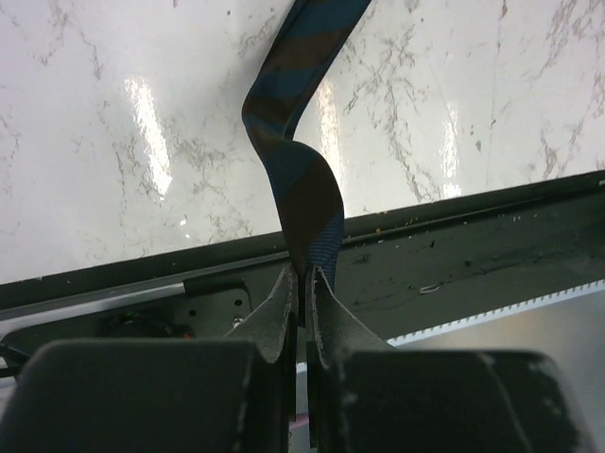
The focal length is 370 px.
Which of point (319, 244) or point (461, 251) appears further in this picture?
point (461, 251)

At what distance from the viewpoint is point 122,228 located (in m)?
0.291

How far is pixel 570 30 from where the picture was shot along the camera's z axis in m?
0.320

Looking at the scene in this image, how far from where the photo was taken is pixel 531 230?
39.0cm

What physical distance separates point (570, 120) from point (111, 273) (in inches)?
17.41

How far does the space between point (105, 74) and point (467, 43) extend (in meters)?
0.279

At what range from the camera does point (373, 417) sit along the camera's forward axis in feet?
0.099

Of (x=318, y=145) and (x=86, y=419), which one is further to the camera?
(x=318, y=145)

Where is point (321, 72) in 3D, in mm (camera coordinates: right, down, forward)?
(11, -118, 279)

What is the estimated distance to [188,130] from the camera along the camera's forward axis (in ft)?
0.908

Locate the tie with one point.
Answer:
[293, 151]

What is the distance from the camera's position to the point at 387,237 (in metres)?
0.353

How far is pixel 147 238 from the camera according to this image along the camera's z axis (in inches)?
11.76

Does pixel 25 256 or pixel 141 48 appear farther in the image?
pixel 25 256

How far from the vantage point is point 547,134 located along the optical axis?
0.353 meters

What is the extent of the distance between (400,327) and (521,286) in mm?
149

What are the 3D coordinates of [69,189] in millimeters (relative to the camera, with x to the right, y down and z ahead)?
(-176, -29, 272)

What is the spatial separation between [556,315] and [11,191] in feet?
1.840
